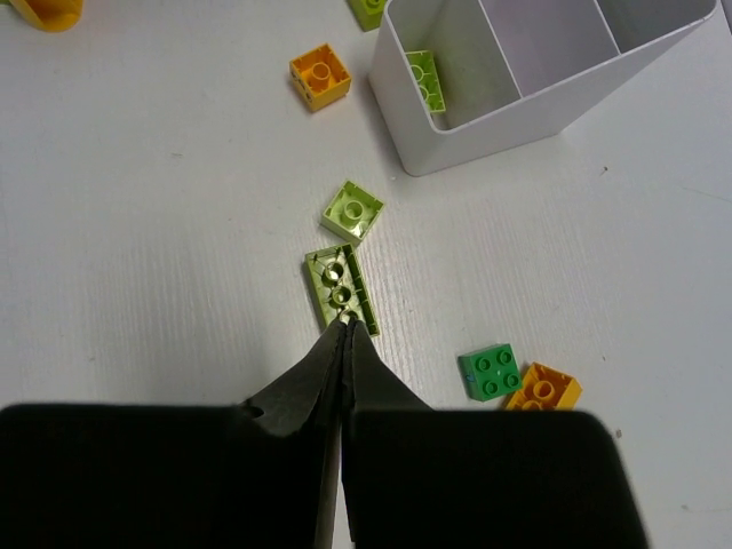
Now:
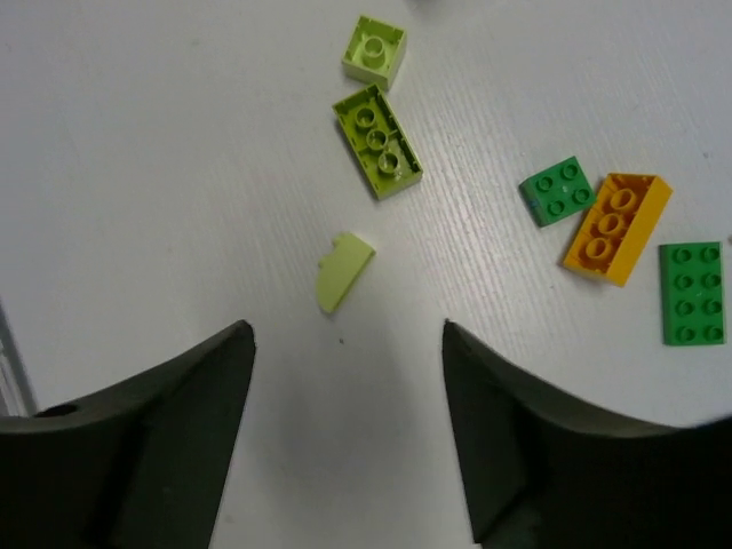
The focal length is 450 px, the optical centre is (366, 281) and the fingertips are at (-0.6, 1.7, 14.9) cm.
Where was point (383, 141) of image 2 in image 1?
[348, 297]
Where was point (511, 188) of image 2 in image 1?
[451, 358]
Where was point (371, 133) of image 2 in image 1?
[337, 287]
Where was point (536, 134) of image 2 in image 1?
[478, 314]
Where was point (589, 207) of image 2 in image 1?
[515, 390]
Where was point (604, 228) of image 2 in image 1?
[526, 409]
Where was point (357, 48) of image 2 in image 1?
[336, 205]
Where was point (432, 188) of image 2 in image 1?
[382, 345]
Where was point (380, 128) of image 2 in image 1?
[346, 284]
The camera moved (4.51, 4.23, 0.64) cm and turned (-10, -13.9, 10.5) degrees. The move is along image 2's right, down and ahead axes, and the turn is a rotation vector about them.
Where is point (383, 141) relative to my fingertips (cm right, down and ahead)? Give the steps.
Same point in image 1: (348, 297)
Lens distortion: small
Corrected for the turn = (348, 297) rotated by (10, 13.9, -10.5) degrees = (454, 210)
Shift in x = 454 - 383 = 71 px
Pixels from centre = 454 - 366 = 88 px
Depth = (focal length * move right - pixels from centre * move ahead) / shift = (450 * 4.51 - 88 * 0.64) / 71 = (2029.5 - 56.32) / 71 = 1973.18 / 71 = 27.8 cm
Right of the camera = (x - centre x) * depth / focal length = (383 - 366) * 27.8 / 450 = 1.1 cm
Down from the camera = (y - centre y) * depth / focal length = (141 - 281) * 27.8 / 450 = -8.6 cm
From the fingertips = (right, down, depth) - fingertips = (1.1, -8.6, 27.8) - (-0.6, 1.7, 14.9) = (1.7, -10.3, 12.9) cm
Between the fingers? no
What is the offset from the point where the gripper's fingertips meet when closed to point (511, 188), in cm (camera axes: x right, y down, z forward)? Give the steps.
Same point in image 1: (451, 358)
Lens distortion: small
Corrected for the turn = (451, 358) rotated by (10, 13.9, -10.5) degrees = (576, 253)
Shift in x = 576 - 511 = 65 px
Pixels from centre = 576 - 366 = 210 px
Depth = (focal length * move right - pixels from centre * move ahead) / shift = (450 * 4.51 - 210 * 0.64) / 65 = (2029.5 - 134.4) / 65 = 1895.1 / 65 = 29.2 cm
Right of the camera = (x - centre x) * depth / focal length = (511 - 366) * 29.2 / 450 = 9.4 cm
Down from the camera = (y - centre y) * depth / focal length = (188 - 281) * 29.2 / 450 = -6.0 cm
From the fingertips = (right, down, depth) - fingertips = (9.4, -6.0, 29.2) - (-0.6, 1.7, 14.9) = (10.0, -7.7, 14.3) cm
Between the fingers? no
